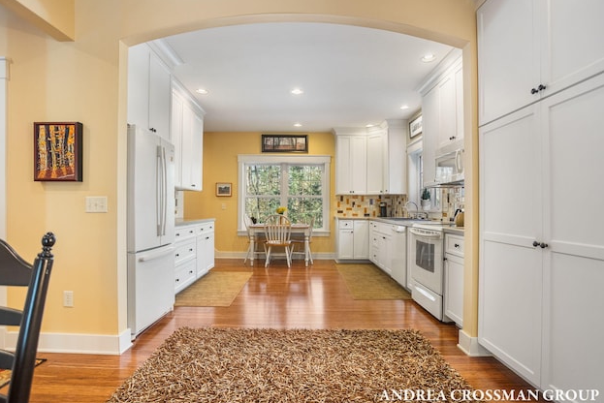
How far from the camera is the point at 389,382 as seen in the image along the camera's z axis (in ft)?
6.00

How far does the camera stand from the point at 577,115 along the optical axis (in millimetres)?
1450

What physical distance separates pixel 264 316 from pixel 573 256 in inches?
94.7

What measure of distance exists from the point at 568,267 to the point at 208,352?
2221mm

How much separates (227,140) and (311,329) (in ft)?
15.5

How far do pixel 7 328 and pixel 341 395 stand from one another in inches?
97.7

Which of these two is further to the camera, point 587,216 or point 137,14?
point 137,14

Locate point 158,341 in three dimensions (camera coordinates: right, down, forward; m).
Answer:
(-1.14, 1.11, 2.40)

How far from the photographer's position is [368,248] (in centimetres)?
576

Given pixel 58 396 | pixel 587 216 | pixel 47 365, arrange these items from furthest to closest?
pixel 47 365 > pixel 58 396 > pixel 587 216

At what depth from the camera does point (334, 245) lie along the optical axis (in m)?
6.29

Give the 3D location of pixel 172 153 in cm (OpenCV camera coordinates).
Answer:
(-131, -48, 307)

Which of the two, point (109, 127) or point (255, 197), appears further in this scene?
point (255, 197)

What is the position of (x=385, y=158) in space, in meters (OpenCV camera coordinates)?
(1.58, -0.82, 5.81)

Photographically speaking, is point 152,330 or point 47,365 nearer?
point 47,365

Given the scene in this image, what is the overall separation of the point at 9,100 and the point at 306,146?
471 cm

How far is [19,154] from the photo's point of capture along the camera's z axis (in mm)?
2215

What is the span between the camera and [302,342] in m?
2.35

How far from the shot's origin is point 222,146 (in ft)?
20.8

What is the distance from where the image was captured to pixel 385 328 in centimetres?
267

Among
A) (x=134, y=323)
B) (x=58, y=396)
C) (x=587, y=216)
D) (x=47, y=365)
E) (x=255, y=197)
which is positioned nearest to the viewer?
(x=587, y=216)

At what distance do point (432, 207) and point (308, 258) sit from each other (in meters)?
2.43

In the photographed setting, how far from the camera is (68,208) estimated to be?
2.23 meters
